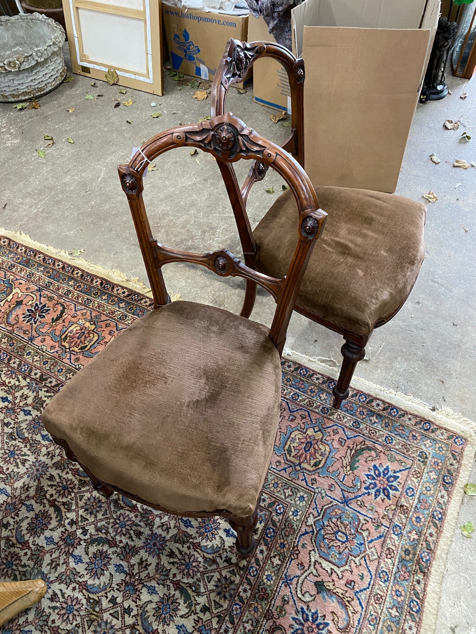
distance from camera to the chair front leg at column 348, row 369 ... 182 centimeters
